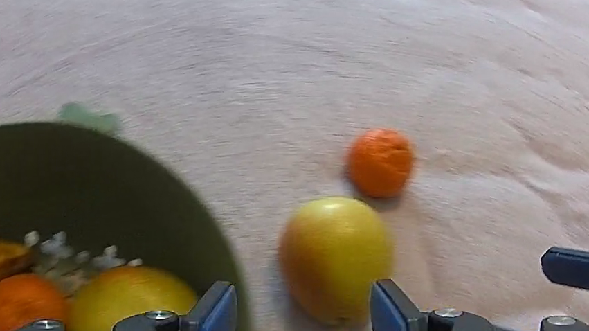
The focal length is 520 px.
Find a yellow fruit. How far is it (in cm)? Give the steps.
Position in the image: (336, 246)
Opposite edges: (306, 310), (363, 202)
Span in pixels = √((363 − 306)² + (310 − 202)²) = 122 px
Physical span ≈ 6.6 cm
Distance from the camera = focal length × physical span / span in pixels = 520 × 6.6 / 122 = 28.1 cm
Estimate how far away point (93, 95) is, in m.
0.34
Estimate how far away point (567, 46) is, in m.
0.55
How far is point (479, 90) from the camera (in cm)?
44.4
